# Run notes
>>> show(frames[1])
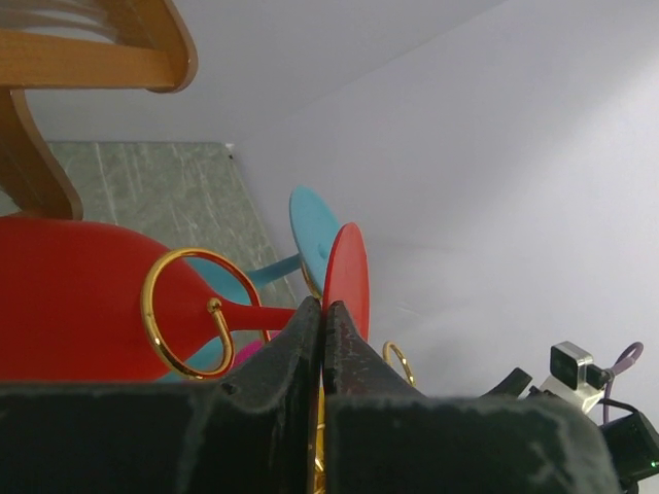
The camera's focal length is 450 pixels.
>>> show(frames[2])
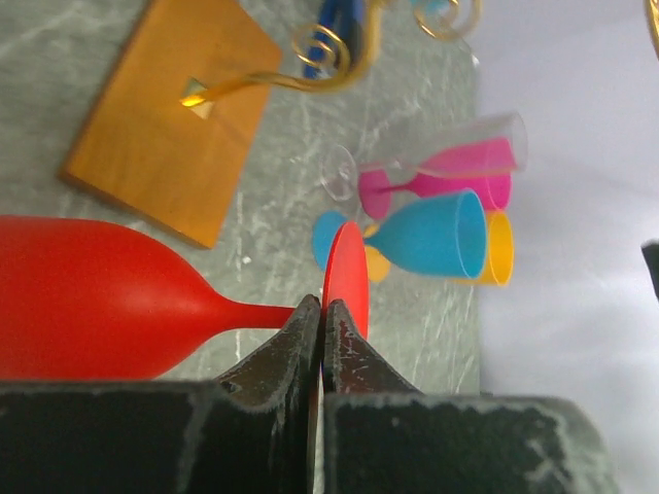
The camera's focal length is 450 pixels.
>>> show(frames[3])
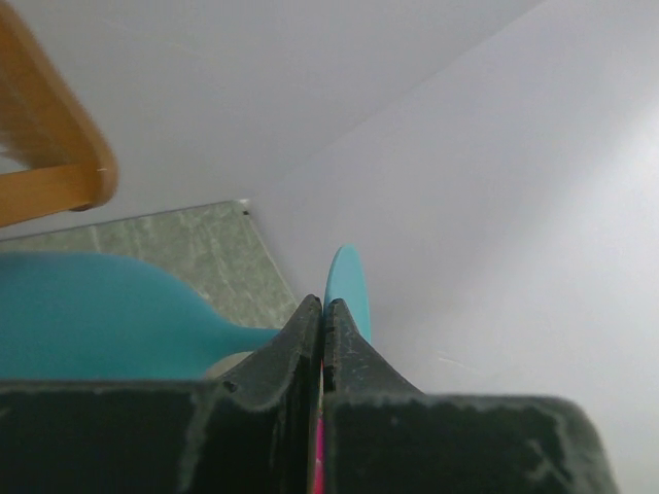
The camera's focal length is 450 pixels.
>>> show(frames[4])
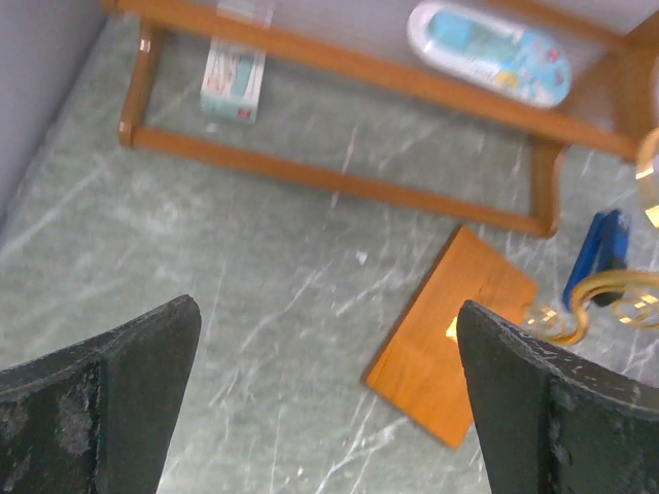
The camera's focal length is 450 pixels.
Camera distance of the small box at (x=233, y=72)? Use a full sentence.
In camera coordinates, the small box at (x=233, y=72) has a depth of 43.8cm.
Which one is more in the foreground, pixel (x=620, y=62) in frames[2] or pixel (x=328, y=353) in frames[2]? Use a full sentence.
Weighing pixel (x=620, y=62) in frames[2] against pixel (x=328, y=353) in frames[2] for camera distance, the nearer is pixel (x=328, y=353) in frames[2].
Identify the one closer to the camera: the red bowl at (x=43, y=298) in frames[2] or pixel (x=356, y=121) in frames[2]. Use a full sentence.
When the red bowl at (x=43, y=298) in frames[2] and pixel (x=356, y=121) in frames[2] are compared by distance to the camera, the closer is the red bowl at (x=43, y=298) in frames[2].
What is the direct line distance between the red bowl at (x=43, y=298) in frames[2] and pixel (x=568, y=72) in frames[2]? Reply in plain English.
Straight-line distance, the red bowl at (x=43, y=298) in frames[2] to pixel (x=568, y=72) in frames[2]: 94.2cm.
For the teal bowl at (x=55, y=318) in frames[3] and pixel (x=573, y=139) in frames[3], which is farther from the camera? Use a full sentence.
Looking at the teal bowl at (x=55, y=318) in frames[3] and pixel (x=573, y=139) in frames[3], the one further back is pixel (x=573, y=139) in frames[3].
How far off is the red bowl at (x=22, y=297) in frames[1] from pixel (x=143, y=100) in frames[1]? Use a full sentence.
The vector from pixel (x=143, y=100) in frames[1] to the red bowl at (x=22, y=297) in frames[1] has a length of 42.9cm.
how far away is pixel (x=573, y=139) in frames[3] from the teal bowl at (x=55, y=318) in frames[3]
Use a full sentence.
In the real scene, the teal bowl at (x=55, y=318) in frames[3] and pixel (x=573, y=139) in frames[3] are separated by 72.6cm, point to point.
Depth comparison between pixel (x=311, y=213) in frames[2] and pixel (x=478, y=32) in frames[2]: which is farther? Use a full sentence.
Of the two, pixel (x=311, y=213) in frames[2] and pixel (x=478, y=32) in frames[2], the farther is pixel (x=478, y=32) in frames[2].
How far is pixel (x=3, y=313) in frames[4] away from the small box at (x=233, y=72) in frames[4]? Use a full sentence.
Measured in 3D, the distance from pixel (x=3, y=313) in frames[4] to the small box at (x=233, y=72) in frames[4] is 29.8cm.
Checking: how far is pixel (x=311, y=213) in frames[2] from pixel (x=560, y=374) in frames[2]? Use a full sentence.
The Euclidean distance from pixel (x=311, y=213) in frames[2] to pixel (x=560, y=374) in frames[2] measures 62.1cm.
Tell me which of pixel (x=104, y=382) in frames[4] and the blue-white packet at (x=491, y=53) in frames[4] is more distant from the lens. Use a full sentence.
For pixel (x=104, y=382) in frames[4] versus the blue-white packet at (x=491, y=53) in frames[4], the deeper object is the blue-white packet at (x=491, y=53) in frames[4].
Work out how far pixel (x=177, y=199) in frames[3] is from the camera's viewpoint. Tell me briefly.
Pixel (x=177, y=199) in frames[3] appears at a camera distance of 66.1cm.
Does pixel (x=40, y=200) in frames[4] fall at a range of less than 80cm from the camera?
yes
